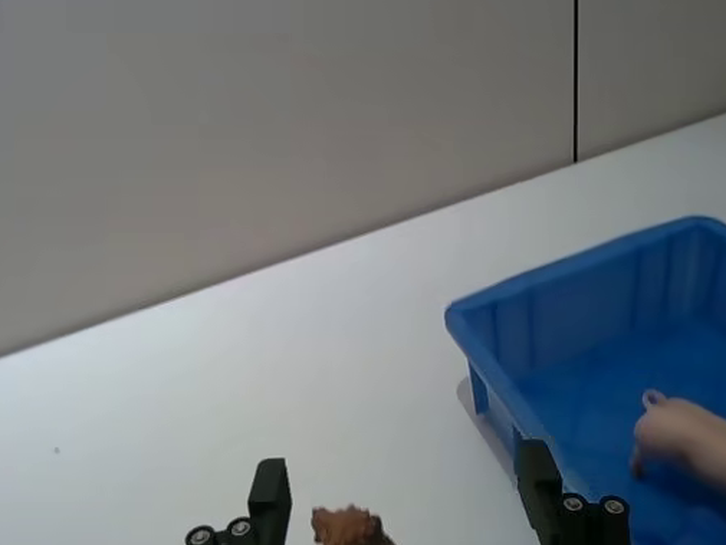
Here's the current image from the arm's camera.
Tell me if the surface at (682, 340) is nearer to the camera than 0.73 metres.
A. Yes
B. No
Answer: A. Yes
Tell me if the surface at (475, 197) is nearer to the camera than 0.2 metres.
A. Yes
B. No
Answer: B. No
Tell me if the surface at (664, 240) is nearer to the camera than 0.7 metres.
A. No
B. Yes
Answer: B. Yes
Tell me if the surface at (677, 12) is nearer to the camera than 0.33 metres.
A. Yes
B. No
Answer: B. No
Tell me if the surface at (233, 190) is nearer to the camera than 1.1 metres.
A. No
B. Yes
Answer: B. Yes
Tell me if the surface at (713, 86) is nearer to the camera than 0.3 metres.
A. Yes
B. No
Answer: B. No
